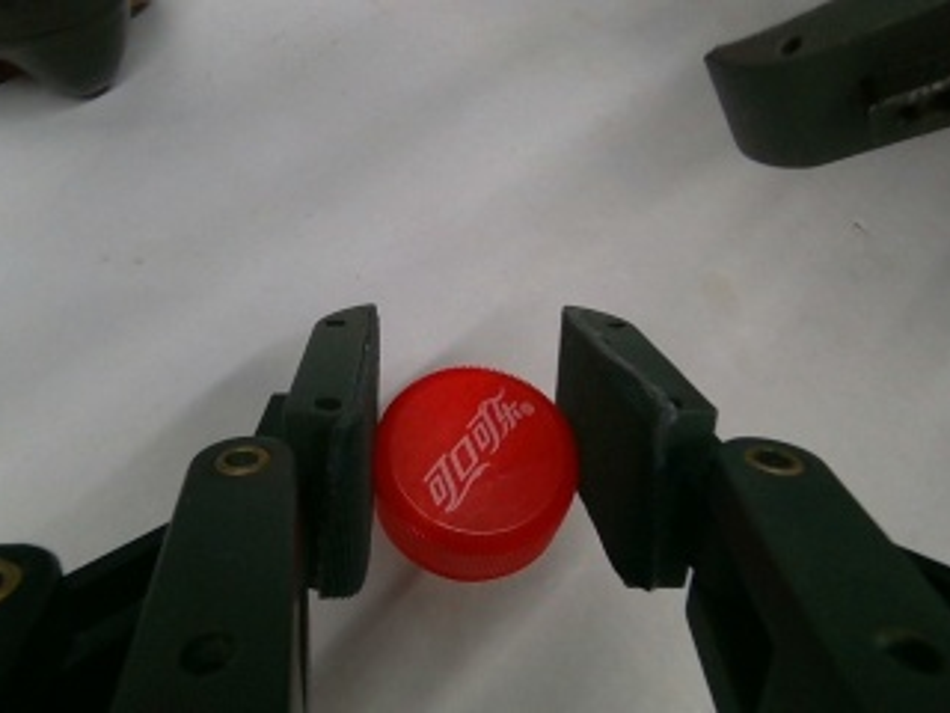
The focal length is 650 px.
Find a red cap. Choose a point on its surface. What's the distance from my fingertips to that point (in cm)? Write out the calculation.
Where the fingertips would meet: pixel (482, 368), depth: about 11.2 cm
Red cap: pixel (473, 438), depth: about 9.1 cm
Forward = object depth - fingertip depth = 9.1 - 11.2 = -2.1 cm
Right of the fingertips: about -0.3 cm
Down from the fingertips: about 0.9 cm
Distance = sqrt(forward^2 + right^2 + down^2) = sqrt((-2.1)^2 + (-0.3)^2 + 0.9^2) = 2.3 cm
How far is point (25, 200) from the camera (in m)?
0.12
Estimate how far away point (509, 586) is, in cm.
11.7
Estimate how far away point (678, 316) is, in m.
0.14
